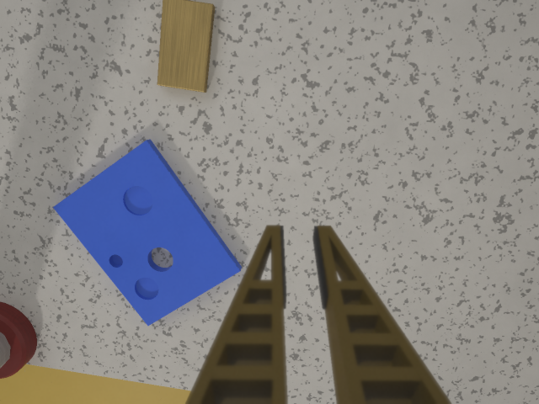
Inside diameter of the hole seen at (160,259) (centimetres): 3
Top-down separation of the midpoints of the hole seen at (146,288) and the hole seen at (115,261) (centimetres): 4
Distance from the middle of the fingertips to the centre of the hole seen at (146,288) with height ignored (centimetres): 21
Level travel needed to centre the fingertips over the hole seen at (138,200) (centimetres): 16
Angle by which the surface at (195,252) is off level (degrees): 0
